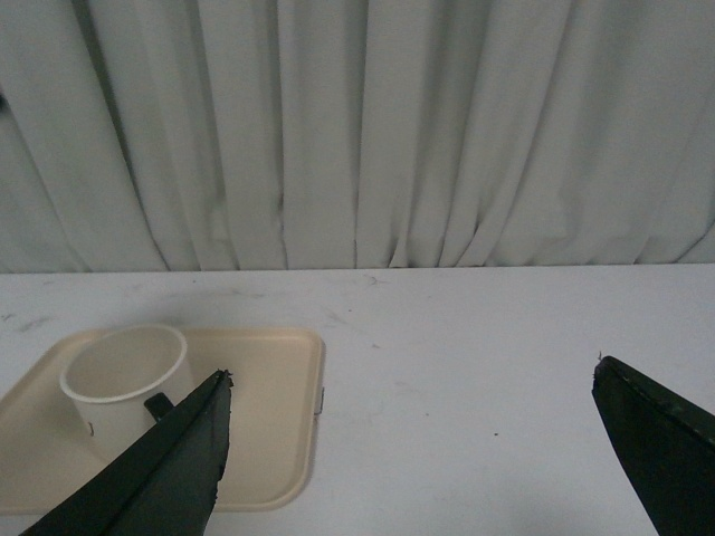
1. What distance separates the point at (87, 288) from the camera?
62.3 centimetres.
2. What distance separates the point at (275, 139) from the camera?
52.9 centimetres.
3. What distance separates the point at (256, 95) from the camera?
49.5 centimetres.
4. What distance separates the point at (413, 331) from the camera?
53.2 centimetres.
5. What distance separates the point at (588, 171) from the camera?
56.1 centimetres.
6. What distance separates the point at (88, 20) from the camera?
47.8 centimetres.
